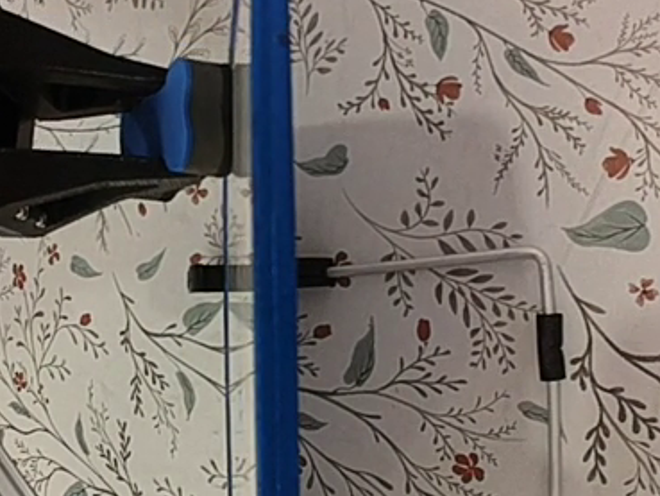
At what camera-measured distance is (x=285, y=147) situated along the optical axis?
7.9 cm

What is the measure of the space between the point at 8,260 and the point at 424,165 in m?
0.315

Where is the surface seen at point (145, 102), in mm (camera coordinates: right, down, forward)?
(-65, -52, 205)

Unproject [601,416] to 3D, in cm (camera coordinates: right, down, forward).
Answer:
(10.8, 6.5, 21.8)

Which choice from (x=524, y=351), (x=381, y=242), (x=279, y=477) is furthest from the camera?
(x=381, y=242)

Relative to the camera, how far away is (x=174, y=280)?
0.322m

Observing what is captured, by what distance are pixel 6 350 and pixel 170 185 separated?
0.288 m

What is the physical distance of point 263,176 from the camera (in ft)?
0.257

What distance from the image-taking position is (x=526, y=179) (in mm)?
235

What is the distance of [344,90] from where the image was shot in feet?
0.902

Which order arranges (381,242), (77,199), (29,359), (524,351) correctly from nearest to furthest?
(77,199), (524,351), (381,242), (29,359)

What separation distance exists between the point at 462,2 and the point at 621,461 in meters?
0.200

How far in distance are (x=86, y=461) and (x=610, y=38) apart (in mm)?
376

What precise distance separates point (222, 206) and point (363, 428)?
0.130 metres

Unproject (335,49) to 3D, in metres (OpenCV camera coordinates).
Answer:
(0.003, -0.093, 0.277)

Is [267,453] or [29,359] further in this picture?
[29,359]

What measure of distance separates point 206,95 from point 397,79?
10.7 centimetres

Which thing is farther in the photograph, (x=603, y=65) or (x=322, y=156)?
(x=322, y=156)

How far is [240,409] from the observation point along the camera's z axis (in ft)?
0.983

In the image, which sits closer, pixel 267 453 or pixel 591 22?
pixel 267 453

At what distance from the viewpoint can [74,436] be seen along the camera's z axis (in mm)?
364

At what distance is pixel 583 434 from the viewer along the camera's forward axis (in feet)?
0.726

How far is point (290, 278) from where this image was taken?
77 mm
